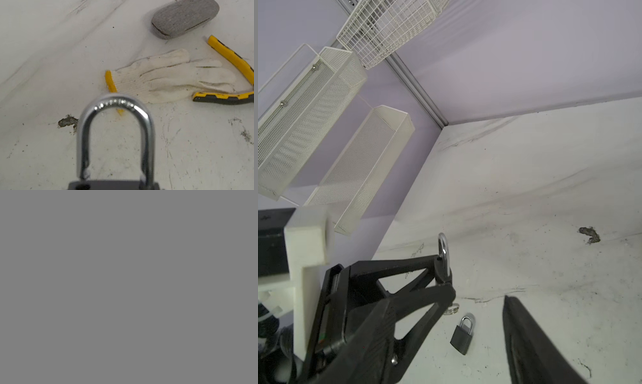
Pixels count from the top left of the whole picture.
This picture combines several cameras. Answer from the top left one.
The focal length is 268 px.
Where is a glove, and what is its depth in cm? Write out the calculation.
Pixel: (171, 75)
Opposite edges: (168, 51), (176, 101)
Size in the image = sqrt((176 - 168)**2 + (101 - 51)**2) = 51 px
Physical size ~ 8.4 cm
Distance from the camera = focal length * physical size / size in the image = 268 * 8.4 / 51 = 44.1 cm
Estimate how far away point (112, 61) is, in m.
0.43
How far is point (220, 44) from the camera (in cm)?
48.6
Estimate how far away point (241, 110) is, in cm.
41.8
